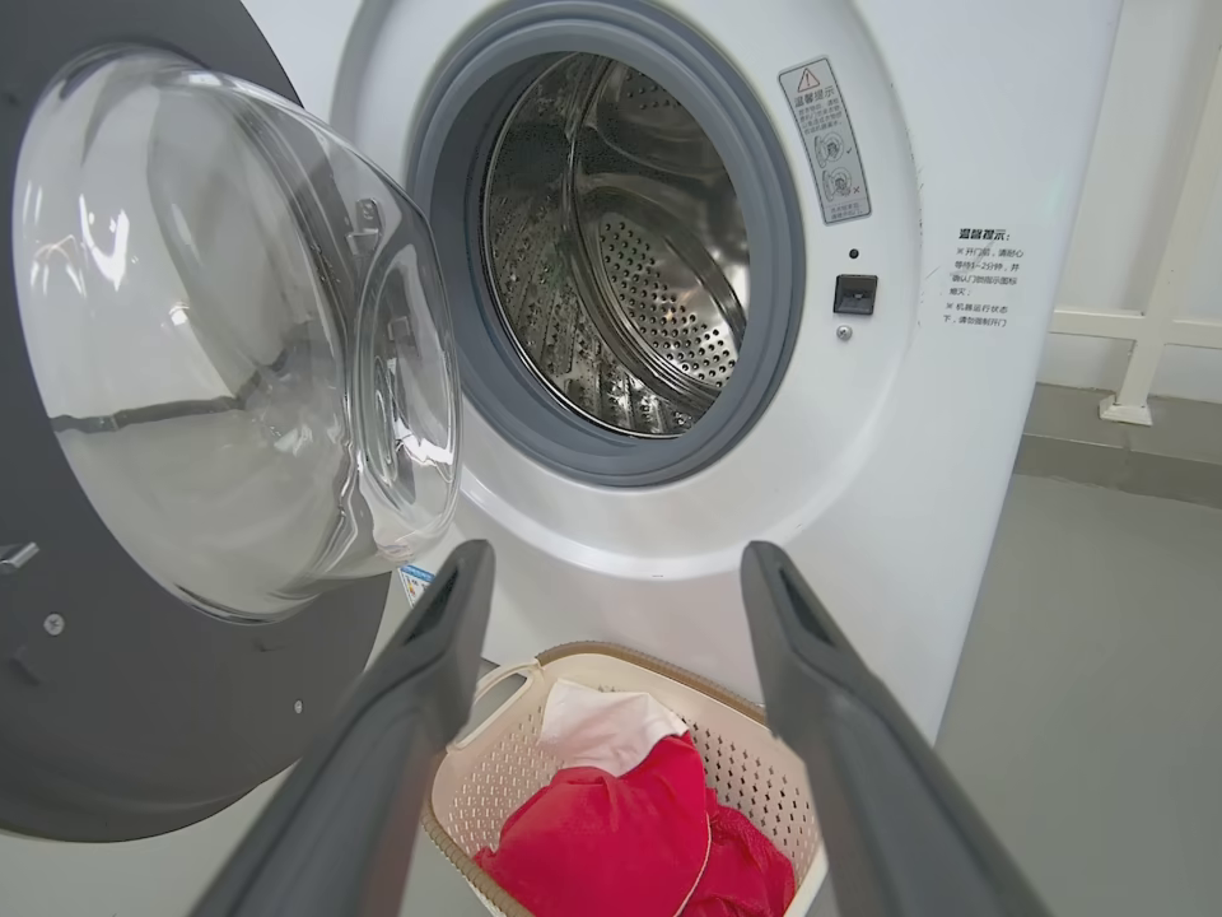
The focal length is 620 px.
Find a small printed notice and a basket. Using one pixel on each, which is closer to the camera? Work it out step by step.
Small printed notice: at (810, 87), depth ≈ 31.7 cm
Basket: at (499, 766), depth ≈ 52.5 cm
Comparison: 31.7 < 52.5
Answer: small printed notice
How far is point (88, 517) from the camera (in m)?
0.22
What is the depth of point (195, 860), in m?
0.56
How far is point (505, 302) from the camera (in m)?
0.61
